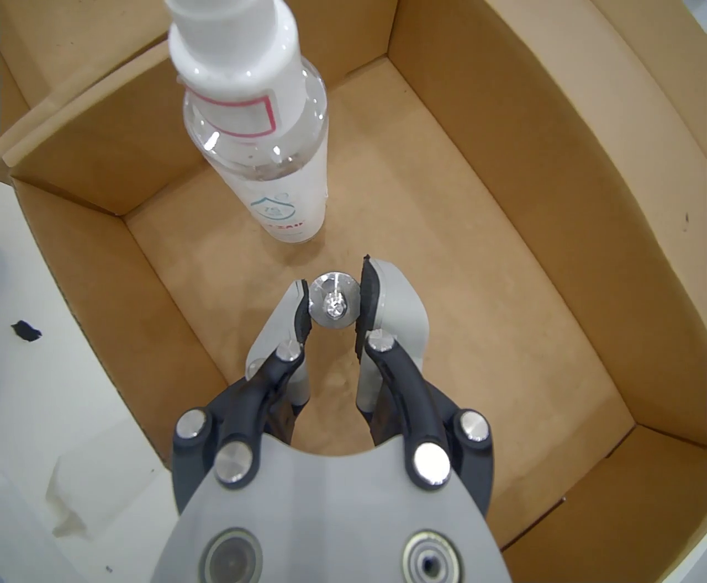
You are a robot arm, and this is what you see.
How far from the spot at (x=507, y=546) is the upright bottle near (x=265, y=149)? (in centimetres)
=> The distance is about 25.3 centimetres.
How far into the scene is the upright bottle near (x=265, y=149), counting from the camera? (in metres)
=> Somewhere near 0.067 metres.
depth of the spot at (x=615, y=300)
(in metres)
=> Its depth is about 0.134 metres.
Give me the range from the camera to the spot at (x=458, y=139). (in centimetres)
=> Its depth is about 16.2 centimetres.
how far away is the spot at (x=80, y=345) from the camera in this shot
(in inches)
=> Roughly 6.1 inches.
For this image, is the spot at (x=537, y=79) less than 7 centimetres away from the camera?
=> no
